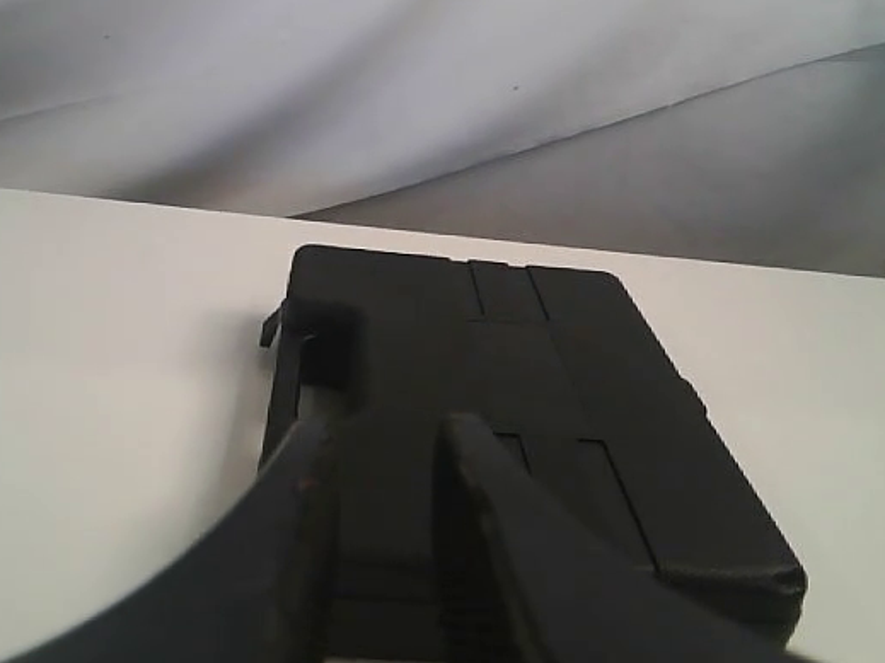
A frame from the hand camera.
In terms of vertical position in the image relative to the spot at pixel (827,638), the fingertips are further up.
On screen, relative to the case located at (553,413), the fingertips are lower.
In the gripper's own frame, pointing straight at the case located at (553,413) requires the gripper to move down.
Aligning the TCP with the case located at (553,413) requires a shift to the right.
